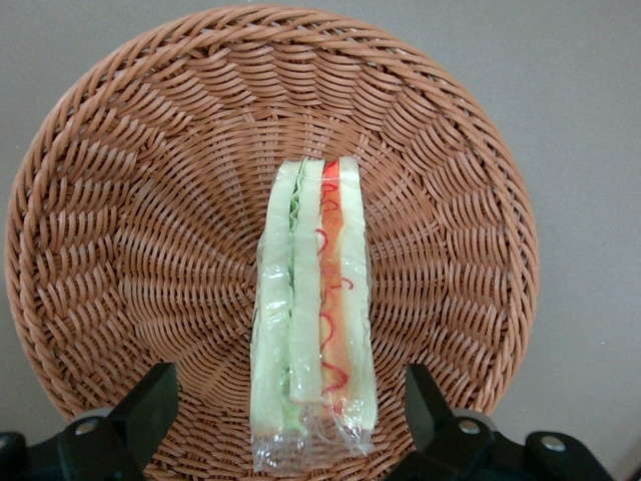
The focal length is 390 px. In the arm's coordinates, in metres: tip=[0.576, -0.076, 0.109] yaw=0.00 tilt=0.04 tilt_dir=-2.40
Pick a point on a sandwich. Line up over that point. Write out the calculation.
Sandwich: pixel (315, 301)
Going straight down, the gripper lands at: (294, 370)
Offset right in the image: about 0.009 m
Offset up in the image: about 0.027 m
Image right, in the arm's axes = (cos(yaw), sin(yaw)) = (cos(0.00), sin(0.00)) = (1.000, 0.000)
Image up, in the arm's axes = (-sin(yaw), cos(yaw)) = (0.000, 1.000)
Move = offset right * image right + offset up * image up = 0.009 * (1.000, 0.000) + 0.027 * (0.000, 1.000) = (0.009, 0.027) m
New position = tip + move = (0.576, -0.076) + (0.009, 0.027) = (0.585, -0.049) m
Distance to move = sqrt(0.009^2 + 0.027^2) = 0.028 m
Already lined up (within 0.02 m)? 0.028 >= 0.02, so no
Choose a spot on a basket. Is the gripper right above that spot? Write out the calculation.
Basket: pixel (130, 200)
Going straight down, the gripper lands at: (294, 370)
Offset right in the image: about -0.114 m
Offset up in the image: about 0.065 m
Image right, in the arm's axes = (cos(yaw), sin(yaw)) = (cos(0.00), sin(0.00)) = (1.000, 0.000)
Image up, in the arm's axes = (-sin(yaw), cos(yaw)) = (0.000, 1.000)
Move = offset right * image right + offset up * image up = -0.114 * (1.000, 0.000) + 0.065 * (0.000, 1.000) = (-0.114, 0.065) m
New position = tip + move = (0.576, -0.076) + (-0.114, 0.065) = (0.462, -0.011) m
Distance to move = sqrt((-0.114)^2 + 0.065^2) = 0.131 m
Lined up (within 0.02 m)? 0.131 >= 0.02, so no
